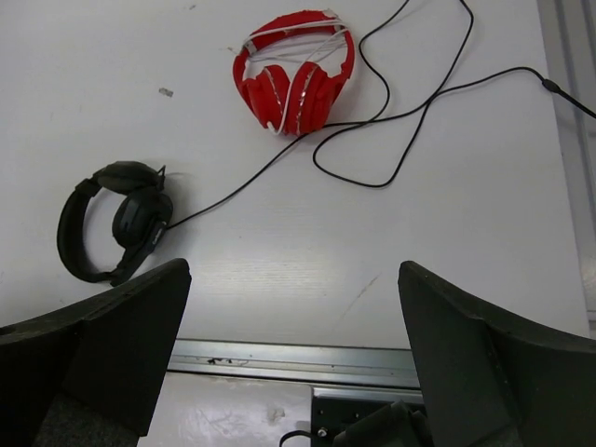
Would shoving the dark earcup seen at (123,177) rightward bring it closer to the middle of the picture?
Yes
Counting pixel columns from the left edge, does the dark earcup sit in a lower-numbered column than the red headphones?
Yes
Treated as a south-up map, would the red headphones lie to the north of the dark earcup?
No
